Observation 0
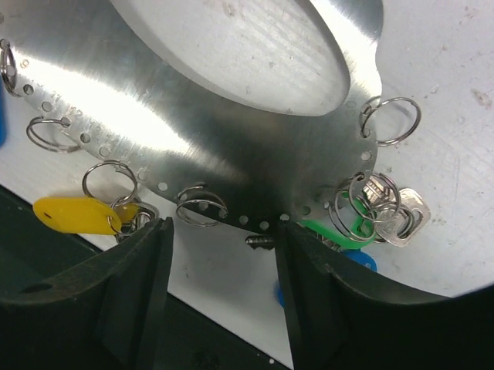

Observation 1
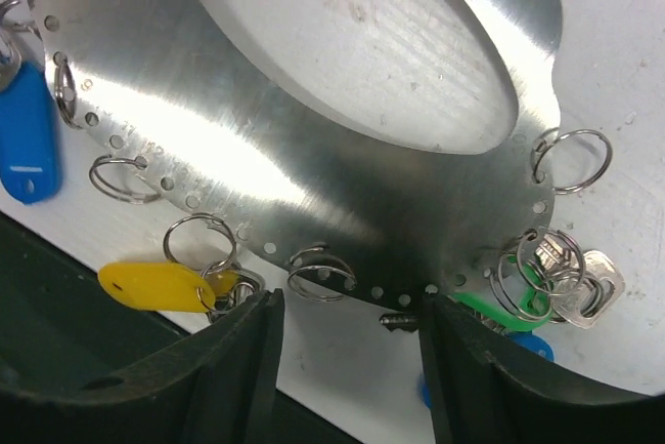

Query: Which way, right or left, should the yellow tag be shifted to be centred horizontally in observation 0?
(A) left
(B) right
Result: B
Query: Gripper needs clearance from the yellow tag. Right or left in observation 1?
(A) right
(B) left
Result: A
